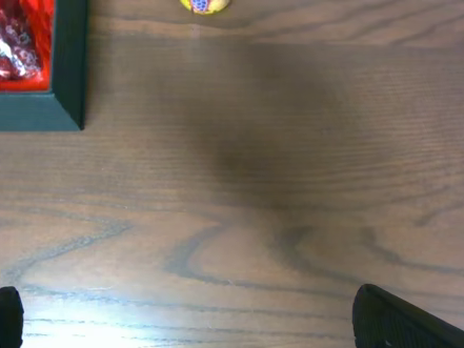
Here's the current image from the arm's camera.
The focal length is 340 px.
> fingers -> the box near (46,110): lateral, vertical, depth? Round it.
Estimate: 4 inches to the left, 1 inch up and 7 inches forward.
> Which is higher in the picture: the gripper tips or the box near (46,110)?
The box near (46,110) is higher in the picture.
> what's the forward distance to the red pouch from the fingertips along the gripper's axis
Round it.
9 inches forward.
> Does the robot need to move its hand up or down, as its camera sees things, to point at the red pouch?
The answer is up.
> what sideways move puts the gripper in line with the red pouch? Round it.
Looks like 6 inches to the left.
